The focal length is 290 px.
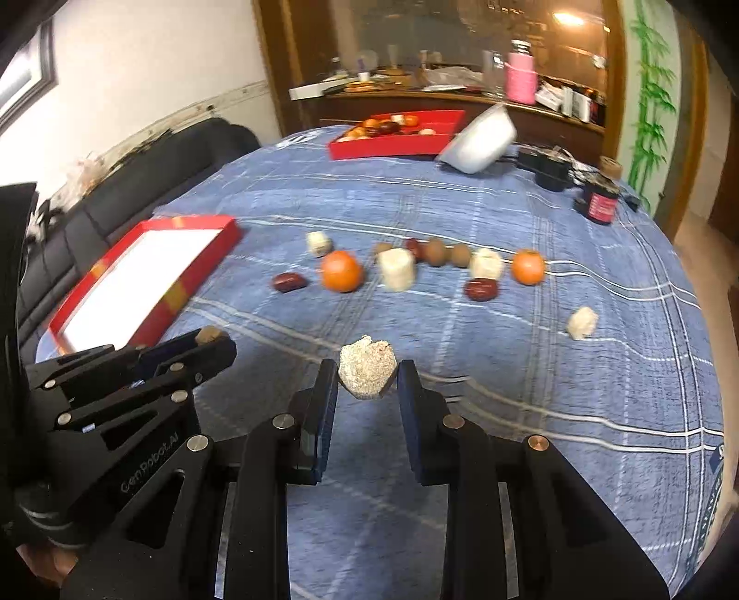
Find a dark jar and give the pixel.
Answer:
[600, 203]

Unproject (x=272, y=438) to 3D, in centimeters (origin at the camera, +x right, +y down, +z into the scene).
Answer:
(-2.5, 3.8, 6.8)

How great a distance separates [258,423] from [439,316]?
0.15 metres

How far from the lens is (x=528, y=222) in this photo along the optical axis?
0.887 ft

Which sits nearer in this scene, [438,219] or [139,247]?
[438,219]

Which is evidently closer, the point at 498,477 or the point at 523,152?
the point at 498,477

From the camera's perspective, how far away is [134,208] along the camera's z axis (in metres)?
0.89

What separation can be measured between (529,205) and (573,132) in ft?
1.52

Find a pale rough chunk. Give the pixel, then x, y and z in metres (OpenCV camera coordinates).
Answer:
(368, 371), at (0.001, 0.029, 0.115)

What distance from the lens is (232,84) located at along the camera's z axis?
1122 millimetres

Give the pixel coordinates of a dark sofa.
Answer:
(115, 207)

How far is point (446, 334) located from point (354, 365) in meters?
0.10

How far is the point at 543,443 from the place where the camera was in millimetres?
61

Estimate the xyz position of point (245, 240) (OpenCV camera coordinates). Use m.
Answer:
(-0.150, -0.076, 0.326)

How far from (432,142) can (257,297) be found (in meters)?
0.36

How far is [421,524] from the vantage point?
0.368ft

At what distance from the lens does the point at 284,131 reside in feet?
4.27

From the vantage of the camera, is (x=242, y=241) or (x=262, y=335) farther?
(x=242, y=241)

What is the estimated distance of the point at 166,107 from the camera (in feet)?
3.06

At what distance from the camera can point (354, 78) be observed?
35.75 inches

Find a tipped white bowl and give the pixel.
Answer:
[478, 138]
